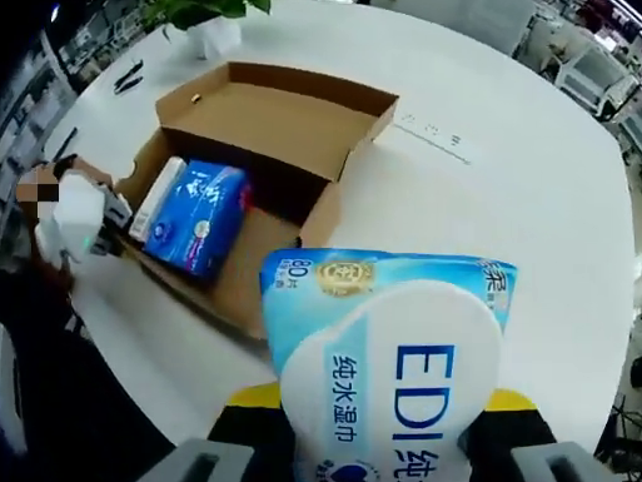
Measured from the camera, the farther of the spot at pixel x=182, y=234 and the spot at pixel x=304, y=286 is the spot at pixel x=182, y=234.
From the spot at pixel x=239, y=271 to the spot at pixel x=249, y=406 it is 0.196 meters.
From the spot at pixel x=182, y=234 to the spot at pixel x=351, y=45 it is 0.515 meters.
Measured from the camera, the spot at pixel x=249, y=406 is 0.077 meters away.
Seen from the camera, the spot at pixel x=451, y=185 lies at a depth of 0.302 meters.
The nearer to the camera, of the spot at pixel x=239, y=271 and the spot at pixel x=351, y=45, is the spot at pixel x=239, y=271.
